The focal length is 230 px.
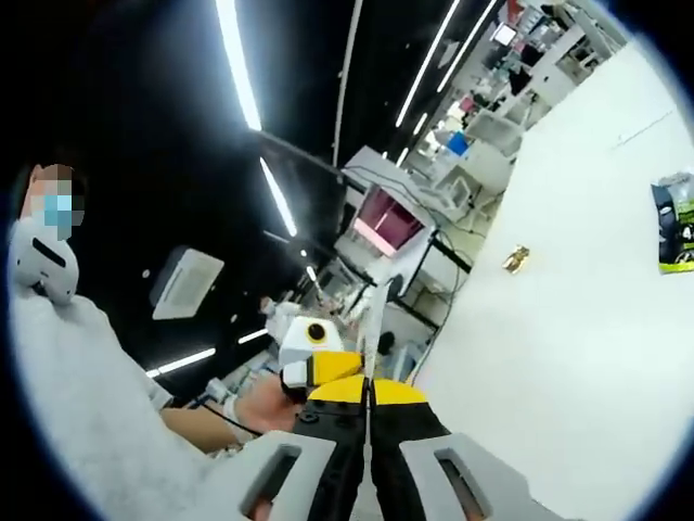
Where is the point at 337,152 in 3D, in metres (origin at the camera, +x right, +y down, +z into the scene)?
(-0.471, -2.298, 3.968)

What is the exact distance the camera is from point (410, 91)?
3823 millimetres

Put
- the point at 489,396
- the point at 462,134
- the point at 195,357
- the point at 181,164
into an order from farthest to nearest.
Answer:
the point at 195,357 → the point at 462,134 → the point at 181,164 → the point at 489,396

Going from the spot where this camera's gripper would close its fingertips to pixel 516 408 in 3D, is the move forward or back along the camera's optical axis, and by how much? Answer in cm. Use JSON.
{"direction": "forward", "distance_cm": 6.7}

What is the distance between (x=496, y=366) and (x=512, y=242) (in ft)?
0.997

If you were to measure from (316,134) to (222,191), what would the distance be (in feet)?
5.587

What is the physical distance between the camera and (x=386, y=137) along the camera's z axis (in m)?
4.872

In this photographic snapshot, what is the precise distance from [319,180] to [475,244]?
2228 millimetres

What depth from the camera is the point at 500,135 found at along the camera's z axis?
136.8cm

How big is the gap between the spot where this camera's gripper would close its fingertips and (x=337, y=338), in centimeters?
14.8

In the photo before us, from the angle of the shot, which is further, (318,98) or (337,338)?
(318,98)

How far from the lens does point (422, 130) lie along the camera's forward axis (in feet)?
15.631

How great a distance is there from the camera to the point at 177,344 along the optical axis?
2.721 metres

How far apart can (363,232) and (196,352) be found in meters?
4.248

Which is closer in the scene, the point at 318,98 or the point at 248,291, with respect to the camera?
the point at 318,98

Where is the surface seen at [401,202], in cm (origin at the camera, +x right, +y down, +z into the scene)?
(12.0, -21.2, 66.9)

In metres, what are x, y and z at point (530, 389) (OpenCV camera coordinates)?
(0.205, 0.142, 0.196)

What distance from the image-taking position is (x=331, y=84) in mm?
2277

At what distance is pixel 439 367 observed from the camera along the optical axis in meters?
0.418

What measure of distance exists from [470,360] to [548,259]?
22.5 centimetres

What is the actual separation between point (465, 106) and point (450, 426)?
6109 mm

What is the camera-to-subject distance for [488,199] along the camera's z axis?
98.48 inches

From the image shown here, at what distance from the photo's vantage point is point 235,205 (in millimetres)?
2476

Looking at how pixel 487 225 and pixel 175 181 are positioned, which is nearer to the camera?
pixel 175 181

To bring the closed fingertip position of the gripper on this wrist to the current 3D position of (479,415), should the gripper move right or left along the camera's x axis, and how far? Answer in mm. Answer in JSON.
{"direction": "right", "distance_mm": 151}

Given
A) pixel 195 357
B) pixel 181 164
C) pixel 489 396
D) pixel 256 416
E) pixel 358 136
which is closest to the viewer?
pixel 256 416

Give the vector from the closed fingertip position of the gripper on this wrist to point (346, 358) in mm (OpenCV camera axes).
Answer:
(-22, 5, 24)
